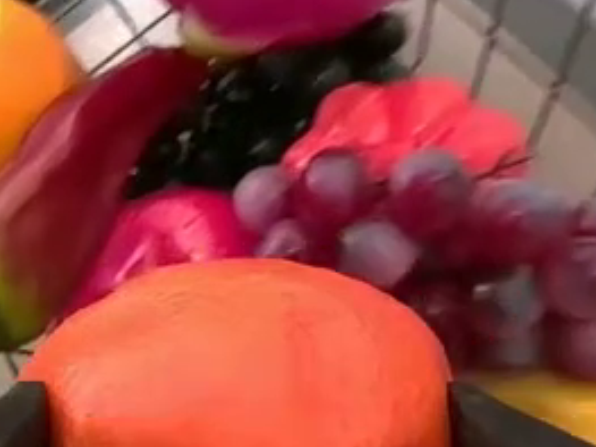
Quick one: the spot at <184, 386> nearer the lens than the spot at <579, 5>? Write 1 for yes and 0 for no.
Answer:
1
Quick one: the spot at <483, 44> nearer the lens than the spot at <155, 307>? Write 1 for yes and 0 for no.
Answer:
0
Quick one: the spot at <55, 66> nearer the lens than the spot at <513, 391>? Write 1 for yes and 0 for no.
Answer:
0
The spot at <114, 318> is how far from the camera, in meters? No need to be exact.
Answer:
0.10 meters
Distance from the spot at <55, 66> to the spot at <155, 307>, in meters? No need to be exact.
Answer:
0.16 meters
